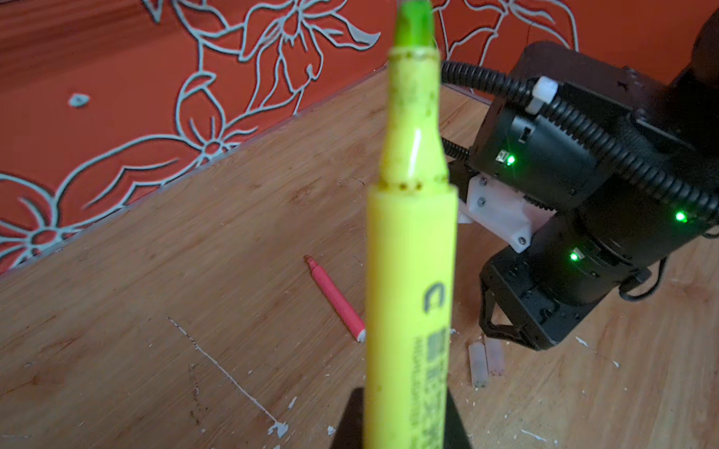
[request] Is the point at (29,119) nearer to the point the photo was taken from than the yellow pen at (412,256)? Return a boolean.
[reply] false
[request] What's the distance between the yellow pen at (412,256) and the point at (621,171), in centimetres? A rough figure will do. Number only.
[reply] 14
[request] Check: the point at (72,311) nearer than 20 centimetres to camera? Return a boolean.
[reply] false
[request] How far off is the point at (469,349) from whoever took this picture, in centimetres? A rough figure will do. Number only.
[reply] 35
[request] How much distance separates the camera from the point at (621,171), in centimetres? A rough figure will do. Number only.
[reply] 14
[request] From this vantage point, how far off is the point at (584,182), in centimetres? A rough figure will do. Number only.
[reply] 16
